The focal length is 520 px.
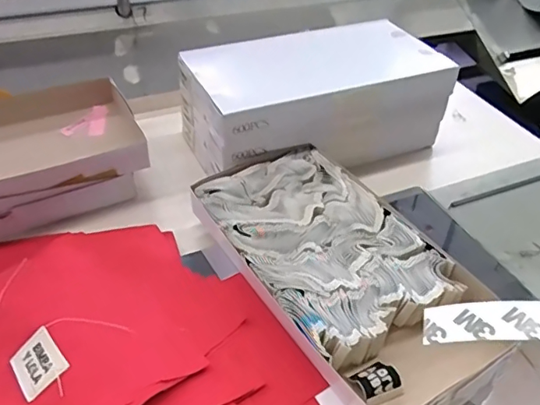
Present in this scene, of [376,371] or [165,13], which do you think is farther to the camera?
[165,13]

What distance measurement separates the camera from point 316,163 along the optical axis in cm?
58.8

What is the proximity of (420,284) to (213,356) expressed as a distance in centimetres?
18.9

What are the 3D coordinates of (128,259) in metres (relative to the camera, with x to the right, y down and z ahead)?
(-0.135, 0.055, 0.496)

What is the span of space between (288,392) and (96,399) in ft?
0.48

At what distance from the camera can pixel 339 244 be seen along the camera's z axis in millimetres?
495

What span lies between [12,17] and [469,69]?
1.01 m

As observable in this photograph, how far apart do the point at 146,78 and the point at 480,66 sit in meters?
0.80

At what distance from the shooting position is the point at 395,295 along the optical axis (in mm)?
450

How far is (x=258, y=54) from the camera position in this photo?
2.283 feet

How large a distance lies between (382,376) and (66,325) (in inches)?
9.74

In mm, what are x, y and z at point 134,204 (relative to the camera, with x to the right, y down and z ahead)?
(-158, 2, 608)

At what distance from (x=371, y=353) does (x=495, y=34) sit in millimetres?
1146

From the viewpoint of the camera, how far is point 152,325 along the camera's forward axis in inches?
16.67

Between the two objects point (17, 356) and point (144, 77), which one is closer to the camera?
point (17, 356)

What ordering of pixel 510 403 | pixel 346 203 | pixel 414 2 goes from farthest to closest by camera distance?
pixel 414 2 → pixel 346 203 → pixel 510 403

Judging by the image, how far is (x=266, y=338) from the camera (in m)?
0.45

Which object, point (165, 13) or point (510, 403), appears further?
point (165, 13)

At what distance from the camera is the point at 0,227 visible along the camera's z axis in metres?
0.54

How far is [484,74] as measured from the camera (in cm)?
125.9

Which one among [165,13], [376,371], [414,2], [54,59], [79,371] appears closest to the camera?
[79,371]

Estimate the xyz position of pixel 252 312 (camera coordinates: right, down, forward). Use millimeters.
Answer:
(-16, 98, 464)

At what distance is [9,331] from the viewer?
427mm
